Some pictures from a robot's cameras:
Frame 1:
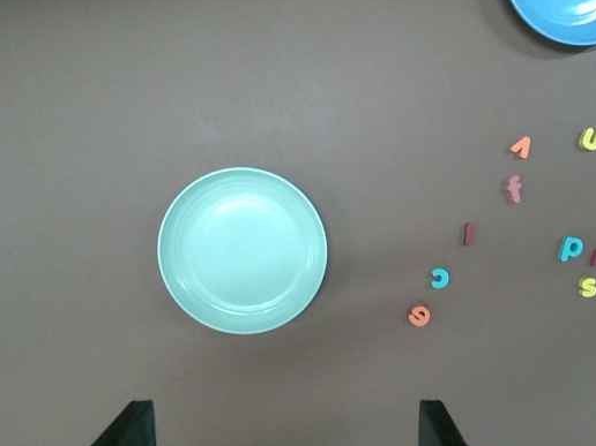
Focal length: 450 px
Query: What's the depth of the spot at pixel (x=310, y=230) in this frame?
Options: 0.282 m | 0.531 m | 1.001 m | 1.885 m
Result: 0.531 m
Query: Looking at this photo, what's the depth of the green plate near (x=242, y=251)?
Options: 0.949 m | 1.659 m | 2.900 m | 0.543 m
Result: 0.543 m
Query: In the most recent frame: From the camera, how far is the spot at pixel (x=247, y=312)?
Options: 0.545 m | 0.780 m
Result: 0.545 m
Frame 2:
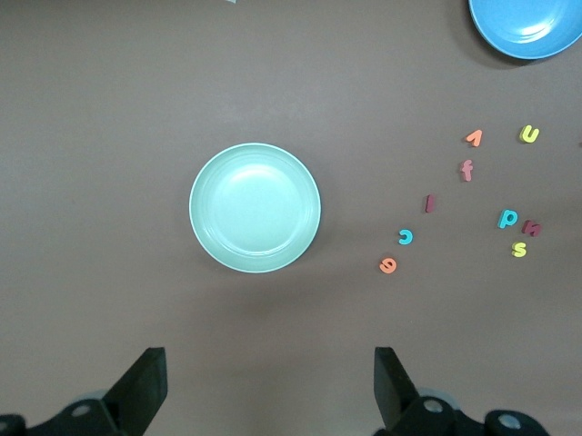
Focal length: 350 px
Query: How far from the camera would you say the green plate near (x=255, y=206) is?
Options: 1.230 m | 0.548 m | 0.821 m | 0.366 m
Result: 0.548 m
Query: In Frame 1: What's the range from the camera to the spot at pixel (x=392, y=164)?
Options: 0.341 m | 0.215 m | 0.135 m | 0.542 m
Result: 0.542 m
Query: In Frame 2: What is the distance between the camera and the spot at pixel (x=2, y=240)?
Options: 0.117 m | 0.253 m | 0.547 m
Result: 0.547 m
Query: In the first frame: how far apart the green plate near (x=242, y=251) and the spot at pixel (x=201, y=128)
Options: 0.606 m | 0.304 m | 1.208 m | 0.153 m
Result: 0.153 m
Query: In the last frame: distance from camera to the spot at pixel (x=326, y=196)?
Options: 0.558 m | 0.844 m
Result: 0.558 m
